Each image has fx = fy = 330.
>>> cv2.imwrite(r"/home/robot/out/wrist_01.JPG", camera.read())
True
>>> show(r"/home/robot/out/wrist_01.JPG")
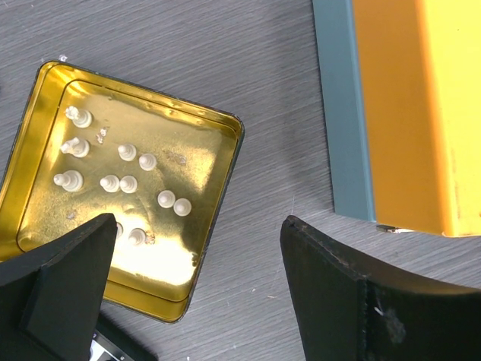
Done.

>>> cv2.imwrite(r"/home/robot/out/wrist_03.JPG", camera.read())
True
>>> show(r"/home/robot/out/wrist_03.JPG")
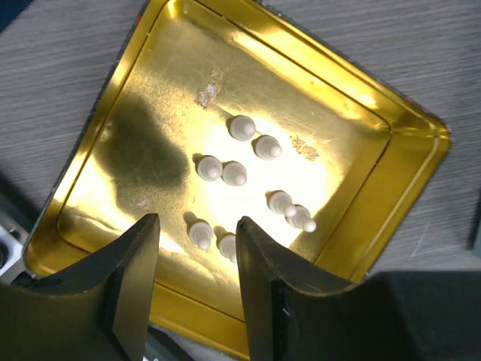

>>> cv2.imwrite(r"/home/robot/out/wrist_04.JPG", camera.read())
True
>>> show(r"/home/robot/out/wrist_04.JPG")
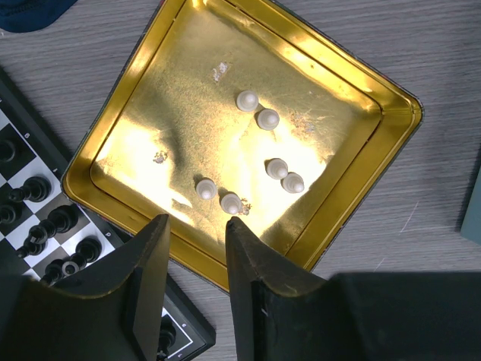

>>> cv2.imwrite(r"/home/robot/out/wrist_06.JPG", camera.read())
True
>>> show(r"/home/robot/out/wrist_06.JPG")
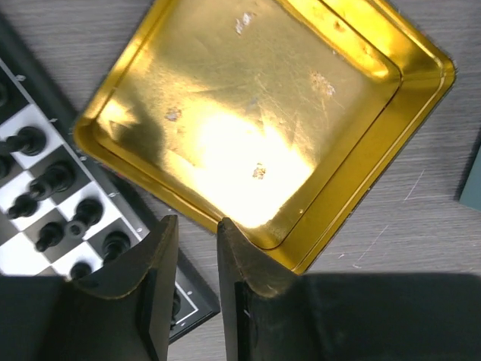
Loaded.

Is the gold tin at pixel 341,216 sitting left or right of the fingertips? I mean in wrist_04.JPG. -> right
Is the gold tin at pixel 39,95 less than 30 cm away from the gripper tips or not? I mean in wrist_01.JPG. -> yes
